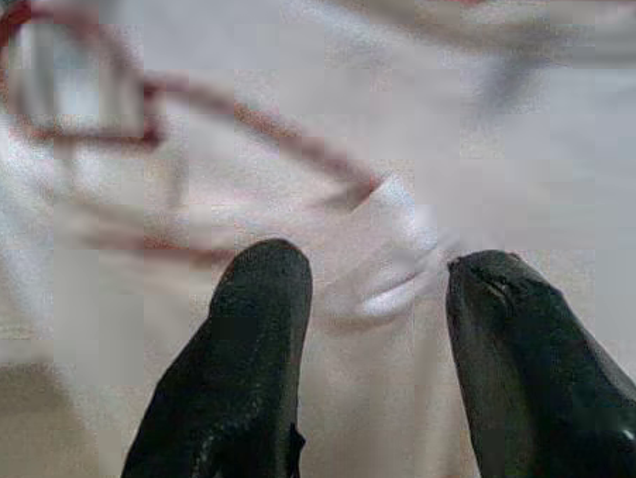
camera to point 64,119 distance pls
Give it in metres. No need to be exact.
0.26 m
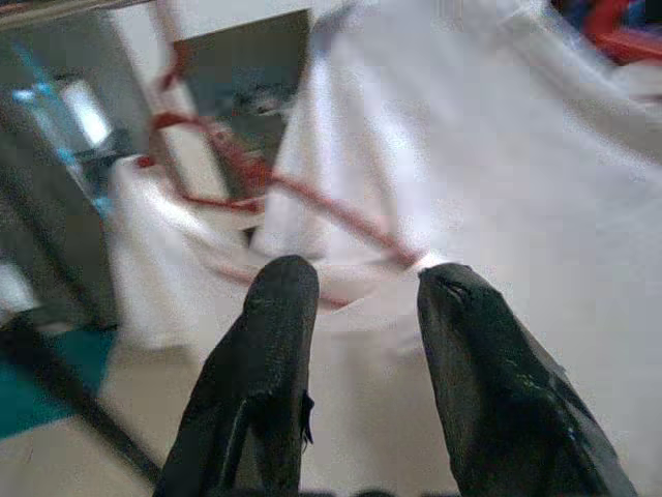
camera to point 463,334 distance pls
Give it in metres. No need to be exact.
0.07 m
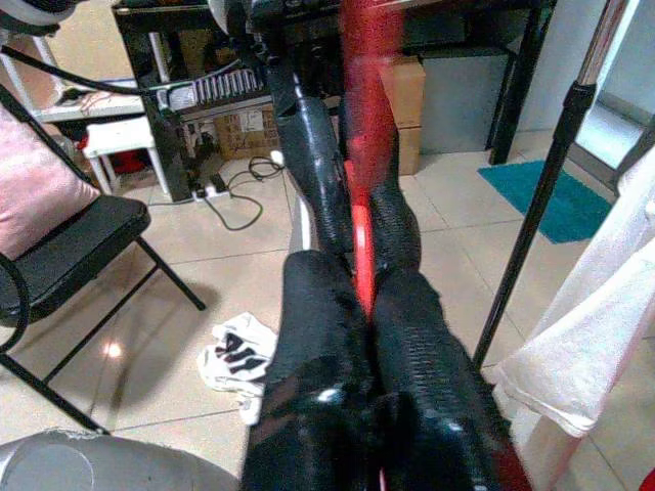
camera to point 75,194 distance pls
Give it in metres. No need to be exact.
0.93 m
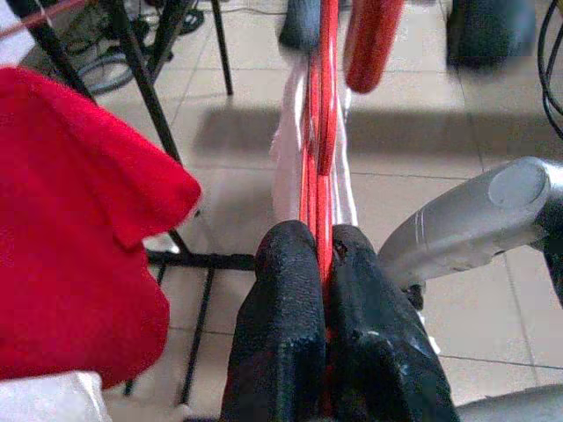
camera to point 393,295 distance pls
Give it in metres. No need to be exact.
0.07 m
